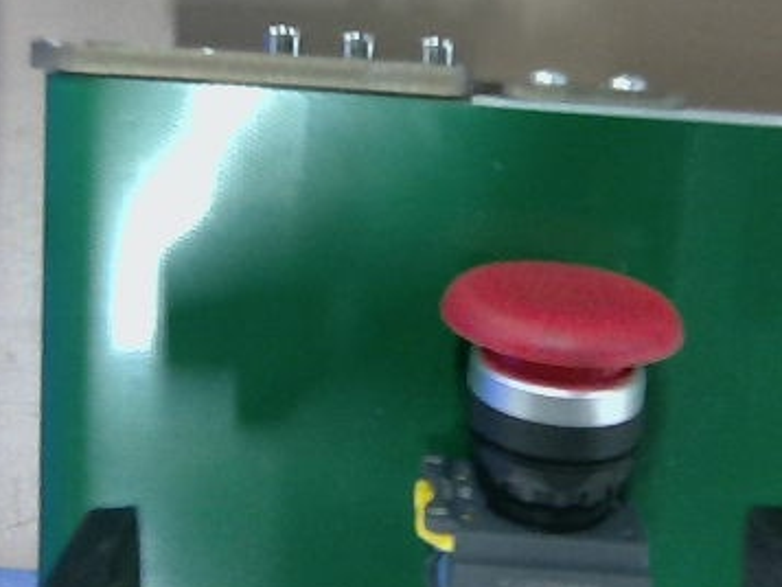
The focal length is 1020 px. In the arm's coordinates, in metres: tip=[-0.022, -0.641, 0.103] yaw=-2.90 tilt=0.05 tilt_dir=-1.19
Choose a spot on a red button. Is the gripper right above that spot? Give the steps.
Red button: pixel (555, 325)
Spot straight below the gripper: (442, 459)
Offset right in the picture ≈ 0.019 m
Offset up in the picture ≈ 0.028 m
Picture right, in the arm's axes = (cos(yaw), sin(yaw)) = (cos(-2.90), sin(-2.90)) = (-0.971, -0.239)
Picture up, in the arm's axes = (-sin(yaw), cos(yaw)) = (0.239, -0.971)
Move = offset right * picture right + offset up * picture up = 0.019 * (-0.971, -0.239) + 0.028 * (0.239, -0.971) = (-0.012, -0.032) m
Target = tip + move = (-0.022, -0.641) + (-0.012, -0.032) = (-0.034, -0.673) m
Length of the move = sqrt((-0.012)^2 + (-0.032)^2) = 0.034 m
Lined up (within 0.02 m)? 0.034 >= 0.02, so no
